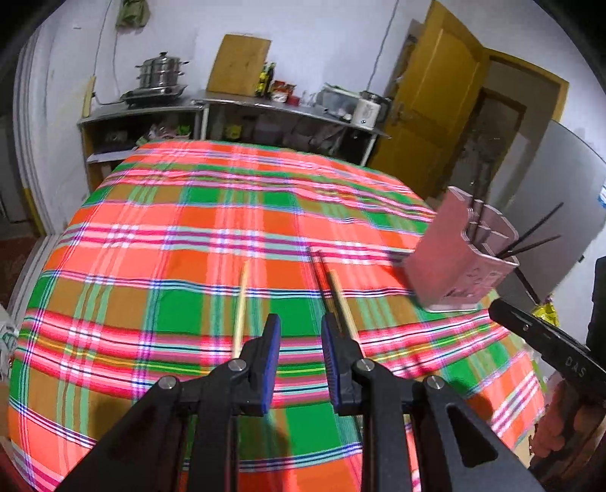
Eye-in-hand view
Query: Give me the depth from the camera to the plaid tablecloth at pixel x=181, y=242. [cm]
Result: 23.8 centimeters
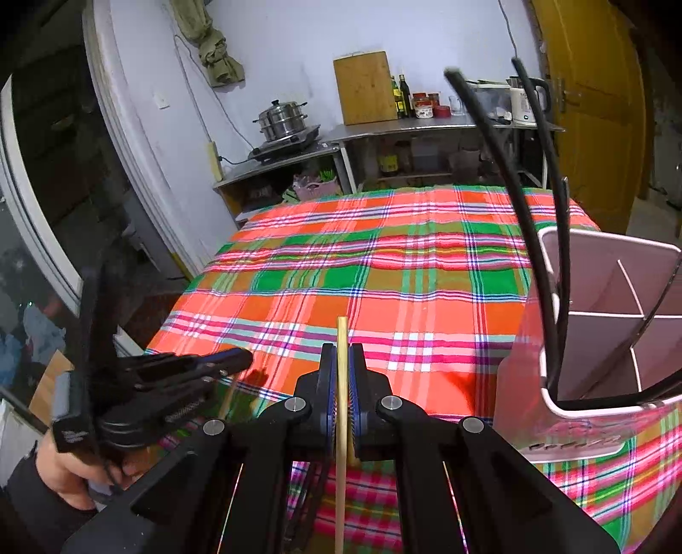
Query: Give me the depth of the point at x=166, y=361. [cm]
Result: 17.0 centimeters
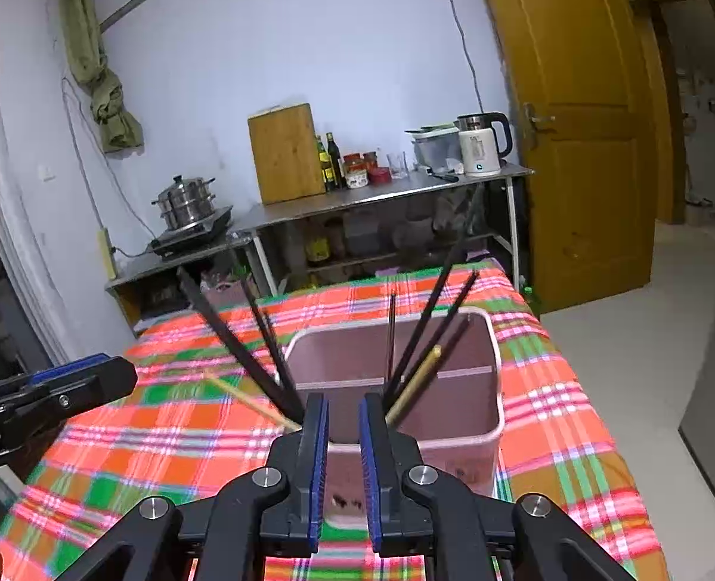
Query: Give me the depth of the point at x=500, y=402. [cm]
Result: 20.8 centimeters
